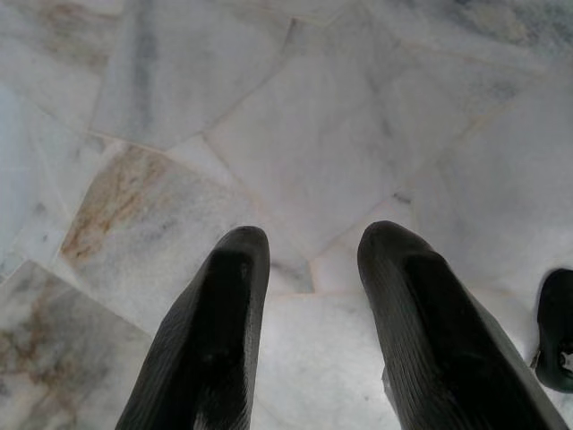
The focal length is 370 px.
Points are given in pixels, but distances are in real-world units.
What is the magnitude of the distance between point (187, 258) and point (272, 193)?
20.6 cm

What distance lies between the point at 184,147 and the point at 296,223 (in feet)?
0.86

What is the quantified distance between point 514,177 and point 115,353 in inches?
31.87

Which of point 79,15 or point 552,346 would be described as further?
point 79,15

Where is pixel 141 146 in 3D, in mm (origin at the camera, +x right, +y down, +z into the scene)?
(-295, -138, 716)

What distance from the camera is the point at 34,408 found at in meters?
0.74

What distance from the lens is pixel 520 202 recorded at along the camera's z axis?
62.7cm

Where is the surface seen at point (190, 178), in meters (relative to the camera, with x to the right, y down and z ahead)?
(-0.193, -0.072, 0.700)

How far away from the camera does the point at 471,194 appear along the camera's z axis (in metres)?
0.64

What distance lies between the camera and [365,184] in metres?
0.66

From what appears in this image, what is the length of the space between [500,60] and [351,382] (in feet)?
2.07

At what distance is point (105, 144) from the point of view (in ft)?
2.39

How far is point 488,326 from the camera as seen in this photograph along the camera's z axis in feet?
0.21

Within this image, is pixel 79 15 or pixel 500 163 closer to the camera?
pixel 500 163

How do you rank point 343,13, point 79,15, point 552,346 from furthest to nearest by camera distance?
point 79,15 → point 343,13 → point 552,346

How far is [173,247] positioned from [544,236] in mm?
665

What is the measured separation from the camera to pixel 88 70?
0.76 metres

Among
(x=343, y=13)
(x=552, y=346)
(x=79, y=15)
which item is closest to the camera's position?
(x=552, y=346)

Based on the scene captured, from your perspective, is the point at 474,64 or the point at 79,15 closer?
the point at 474,64

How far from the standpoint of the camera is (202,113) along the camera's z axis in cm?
70.0

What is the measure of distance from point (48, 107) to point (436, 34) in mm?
792

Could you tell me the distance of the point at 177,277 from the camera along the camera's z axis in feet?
2.30

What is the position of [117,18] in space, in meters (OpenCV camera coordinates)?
(-0.359, -0.410, 0.748)
